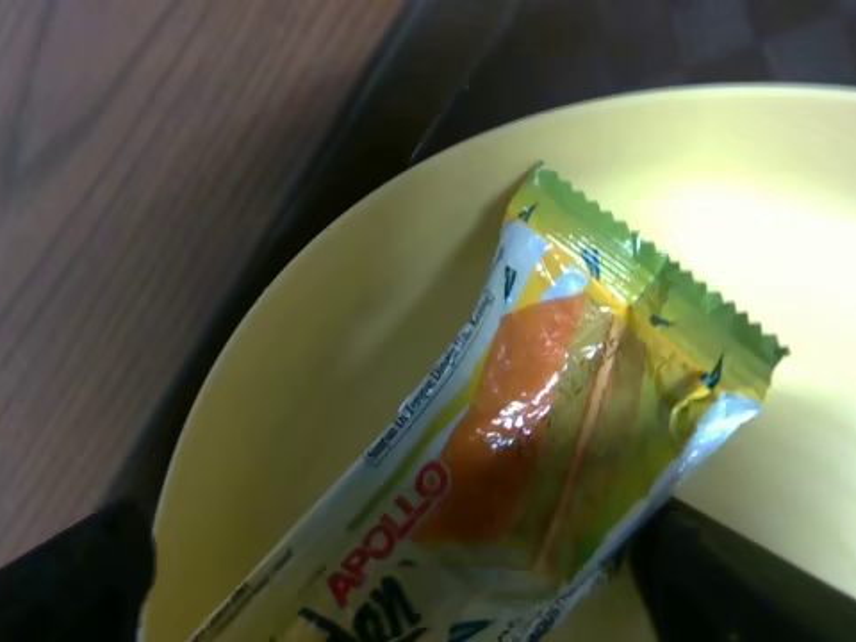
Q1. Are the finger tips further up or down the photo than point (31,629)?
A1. The finger tips are further up in the photo.

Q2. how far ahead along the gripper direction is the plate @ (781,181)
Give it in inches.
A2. It's 0.8 in.

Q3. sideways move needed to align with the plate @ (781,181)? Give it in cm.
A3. Probably 6.3 cm right.

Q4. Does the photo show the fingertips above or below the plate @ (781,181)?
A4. The fingertips appear below the plate @ (781,181) in the photo.

